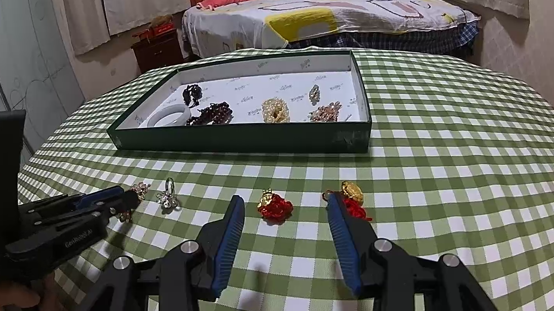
[request] Measure the width of the red knotted gold charm from the image.
a. 1.3 cm b. 2.5 cm
[reply] b.
[request] Pick the farther one: the shallow green tray or the red knotted gold charm.
a. the shallow green tray b. the red knotted gold charm
[reply] a.
[request] How far away from the viewer does the bed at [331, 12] sit?
a. 131.6 cm b. 61.7 cm c. 13.5 cm d. 28.9 cm
[reply] b.
